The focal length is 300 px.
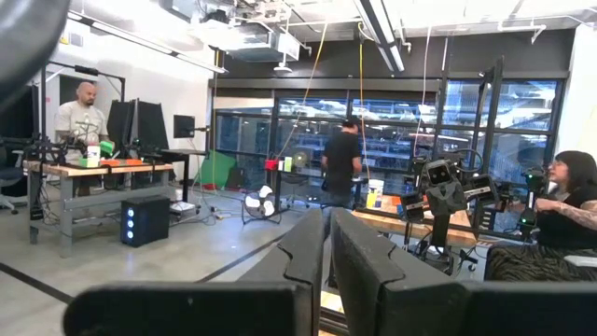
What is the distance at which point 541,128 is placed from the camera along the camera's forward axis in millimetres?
4257

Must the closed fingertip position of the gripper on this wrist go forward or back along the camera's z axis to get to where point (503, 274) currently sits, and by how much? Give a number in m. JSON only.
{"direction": "forward", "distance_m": 1.636}

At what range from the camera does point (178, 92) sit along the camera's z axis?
5097 mm

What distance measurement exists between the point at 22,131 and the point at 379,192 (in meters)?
3.751

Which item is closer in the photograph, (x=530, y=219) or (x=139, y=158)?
(x=530, y=219)

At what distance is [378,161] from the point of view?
4.991m

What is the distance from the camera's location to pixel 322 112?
526.7 centimetres

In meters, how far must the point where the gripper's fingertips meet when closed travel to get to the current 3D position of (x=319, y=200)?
4.746

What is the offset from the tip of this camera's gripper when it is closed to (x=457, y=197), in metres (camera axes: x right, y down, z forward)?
(0.314, 0.036, 0.511)

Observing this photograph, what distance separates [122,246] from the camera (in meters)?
3.192

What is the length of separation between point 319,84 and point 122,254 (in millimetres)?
3875

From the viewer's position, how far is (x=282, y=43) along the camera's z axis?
454.8 cm

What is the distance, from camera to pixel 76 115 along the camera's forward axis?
10.230ft

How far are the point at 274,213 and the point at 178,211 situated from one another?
1.370 metres

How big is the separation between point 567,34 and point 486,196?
500.9 cm

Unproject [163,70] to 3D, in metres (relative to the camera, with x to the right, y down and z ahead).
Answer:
(-2.197, -1.610, 4.829)

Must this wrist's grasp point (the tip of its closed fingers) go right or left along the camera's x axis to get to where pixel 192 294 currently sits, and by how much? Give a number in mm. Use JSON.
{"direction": "left", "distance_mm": 23}

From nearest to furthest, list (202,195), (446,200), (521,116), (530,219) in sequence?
(446,200) → (530,219) → (521,116) → (202,195)

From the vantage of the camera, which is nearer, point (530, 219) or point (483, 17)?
point (530, 219)

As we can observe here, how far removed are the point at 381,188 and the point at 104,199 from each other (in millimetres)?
2755

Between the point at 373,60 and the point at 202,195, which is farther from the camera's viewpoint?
the point at 202,195

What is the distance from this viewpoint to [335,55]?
5171 millimetres

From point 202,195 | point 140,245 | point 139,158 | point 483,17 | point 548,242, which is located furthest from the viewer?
point 202,195

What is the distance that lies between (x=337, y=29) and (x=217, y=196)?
137.08 inches

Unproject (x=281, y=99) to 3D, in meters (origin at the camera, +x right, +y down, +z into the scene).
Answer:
(-0.348, -1.293, 5.490)

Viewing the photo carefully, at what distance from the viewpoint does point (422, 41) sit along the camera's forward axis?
472.4 centimetres

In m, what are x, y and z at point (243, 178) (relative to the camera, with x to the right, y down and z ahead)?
(-1.052, 0.150, 5.640)
